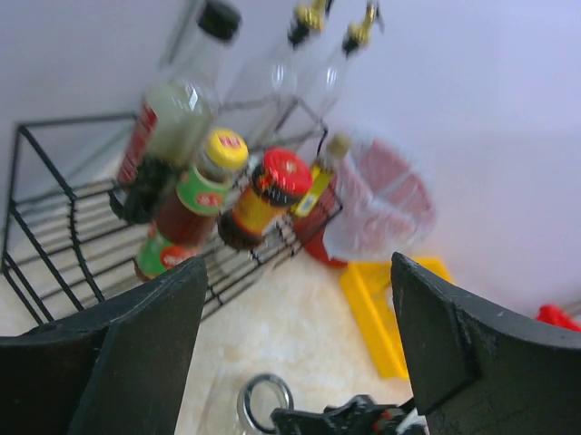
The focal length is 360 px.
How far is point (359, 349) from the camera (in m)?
0.687
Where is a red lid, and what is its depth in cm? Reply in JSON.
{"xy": [291, 174], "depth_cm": 39.8}
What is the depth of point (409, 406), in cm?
35.4
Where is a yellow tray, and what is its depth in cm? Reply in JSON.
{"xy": [382, 330], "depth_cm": 66.5}
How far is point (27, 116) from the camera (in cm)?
42.6
